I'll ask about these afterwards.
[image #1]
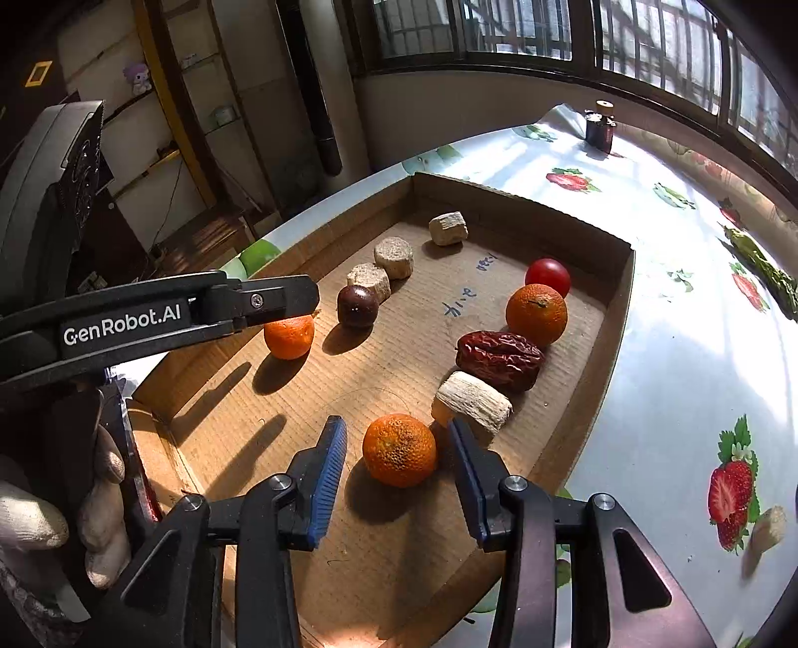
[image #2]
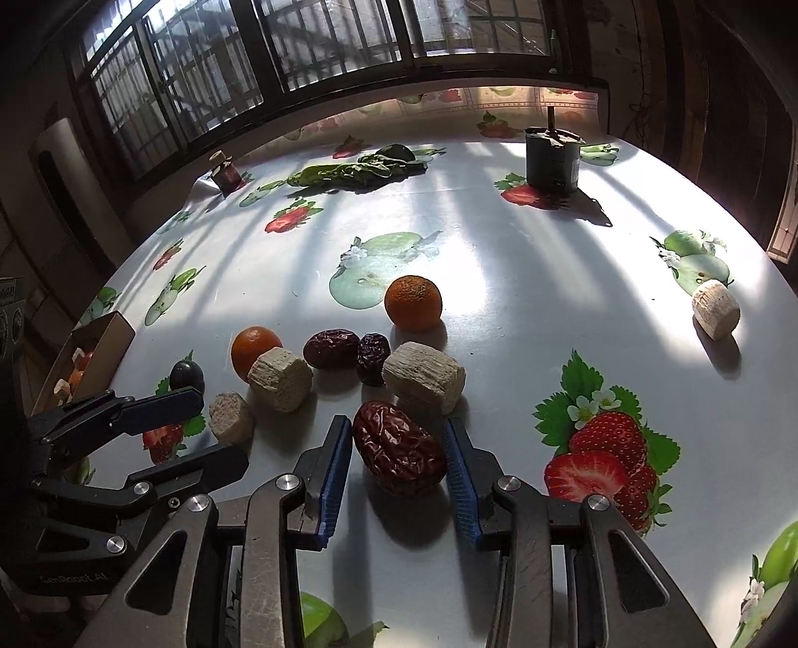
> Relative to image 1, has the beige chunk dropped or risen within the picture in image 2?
Dropped
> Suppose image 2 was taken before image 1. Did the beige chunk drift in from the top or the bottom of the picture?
The bottom
